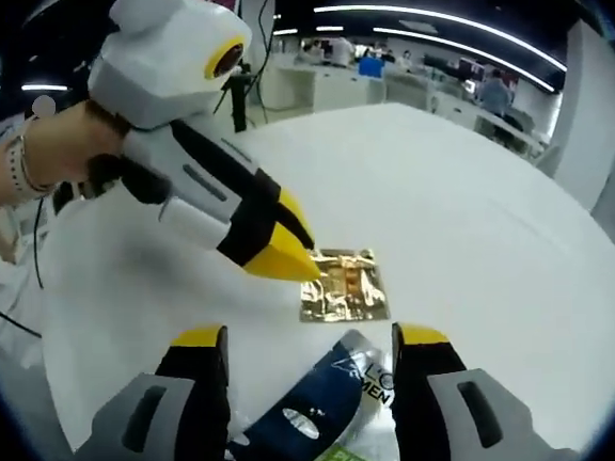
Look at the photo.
the dark blue tube located at (x=315, y=409) z distance from camera: 9.7 centimetres
depth to the white table located at (x=486, y=217): 24.0 centimetres
the spot at pixel (x=445, y=250) camera distance: 19.5 centimetres
distance camera to the crinkled sachet located at (x=344, y=285): 16.7 centimetres
farther item, the spot at pixel (x=425, y=286) vs the spot at pixel (x=372, y=123): The spot at pixel (x=372, y=123)
farther of the spot at pixel (x=299, y=353) and the spot at pixel (x=360, y=391): The spot at pixel (x=299, y=353)
straight-line distance the crinkled sachet located at (x=344, y=285) to the dark blue tube located at (x=315, y=409): 9.3 centimetres
